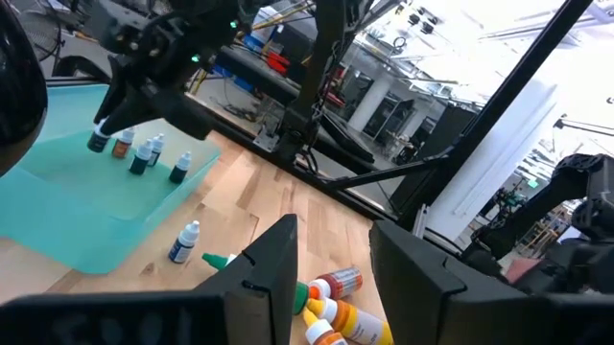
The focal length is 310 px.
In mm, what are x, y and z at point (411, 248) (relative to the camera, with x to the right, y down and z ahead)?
(26, 19, 80)

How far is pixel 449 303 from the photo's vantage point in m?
0.060

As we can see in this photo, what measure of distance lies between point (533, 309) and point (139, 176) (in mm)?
411

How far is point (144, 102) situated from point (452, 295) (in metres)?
0.340

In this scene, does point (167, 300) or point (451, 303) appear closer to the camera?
point (167, 300)

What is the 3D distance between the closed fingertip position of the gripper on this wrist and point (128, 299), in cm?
8.1

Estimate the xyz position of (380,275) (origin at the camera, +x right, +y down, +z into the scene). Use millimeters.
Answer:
(22, 31, 96)

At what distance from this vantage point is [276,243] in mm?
81

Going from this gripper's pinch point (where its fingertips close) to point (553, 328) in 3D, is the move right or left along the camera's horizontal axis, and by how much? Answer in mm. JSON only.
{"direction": "right", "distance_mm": 20}

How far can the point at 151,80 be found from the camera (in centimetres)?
30.6

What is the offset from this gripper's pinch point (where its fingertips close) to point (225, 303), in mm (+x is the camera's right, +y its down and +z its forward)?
(-20, -4, -74)

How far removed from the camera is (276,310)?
68mm

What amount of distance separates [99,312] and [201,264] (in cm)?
28.6

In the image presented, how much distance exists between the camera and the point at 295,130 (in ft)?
2.271

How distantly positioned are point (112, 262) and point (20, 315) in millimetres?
243

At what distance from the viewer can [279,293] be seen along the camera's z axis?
7.0cm

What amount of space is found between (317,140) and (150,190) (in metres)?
0.438

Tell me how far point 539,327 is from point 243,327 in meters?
0.040

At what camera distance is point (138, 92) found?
31.0cm

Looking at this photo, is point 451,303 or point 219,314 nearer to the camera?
point 219,314

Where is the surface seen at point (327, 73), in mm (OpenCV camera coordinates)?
(36, -204, 619)

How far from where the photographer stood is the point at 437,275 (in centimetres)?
6.7

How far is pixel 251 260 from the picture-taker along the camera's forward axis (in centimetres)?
7.2
